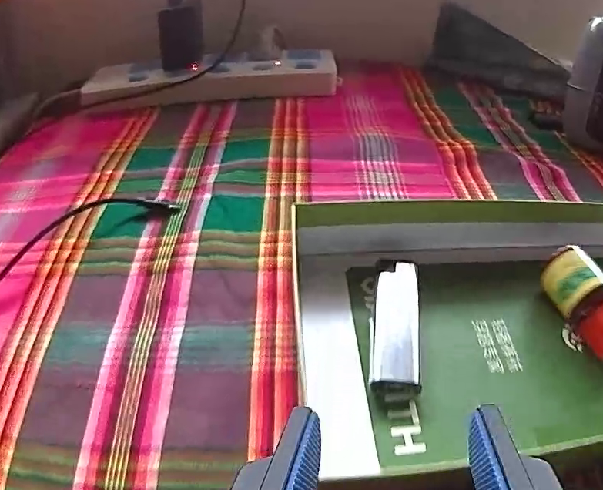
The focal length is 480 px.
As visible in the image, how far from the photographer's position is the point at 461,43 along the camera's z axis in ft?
1.619

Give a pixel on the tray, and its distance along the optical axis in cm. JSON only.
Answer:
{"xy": [316, 266], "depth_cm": 25.5}

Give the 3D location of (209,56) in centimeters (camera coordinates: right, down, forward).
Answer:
(-10.3, -19.7, 46.7)

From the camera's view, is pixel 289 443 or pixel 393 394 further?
pixel 393 394

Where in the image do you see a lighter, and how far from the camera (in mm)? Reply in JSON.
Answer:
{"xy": [396, 332], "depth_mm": 205}

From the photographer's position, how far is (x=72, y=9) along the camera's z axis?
470 mm

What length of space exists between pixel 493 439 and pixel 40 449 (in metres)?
0.187

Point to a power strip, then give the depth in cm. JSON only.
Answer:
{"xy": [212, 78], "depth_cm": 43.0}

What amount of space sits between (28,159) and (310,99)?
0.269 metres

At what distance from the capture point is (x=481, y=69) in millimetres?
497

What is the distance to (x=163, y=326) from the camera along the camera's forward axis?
0.748 feet

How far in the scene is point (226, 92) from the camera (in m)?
0.437

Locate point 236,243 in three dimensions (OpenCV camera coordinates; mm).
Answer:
(-37, -1, 272)

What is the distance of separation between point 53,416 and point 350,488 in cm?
14.1

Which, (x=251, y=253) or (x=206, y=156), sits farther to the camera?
(x=206, y=156)

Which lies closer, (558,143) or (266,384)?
(266,384)

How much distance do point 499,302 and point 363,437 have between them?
4.24 inches

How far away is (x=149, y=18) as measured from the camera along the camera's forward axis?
486mm

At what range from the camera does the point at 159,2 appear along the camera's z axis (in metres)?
0.476

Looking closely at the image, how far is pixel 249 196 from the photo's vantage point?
1.013 feet
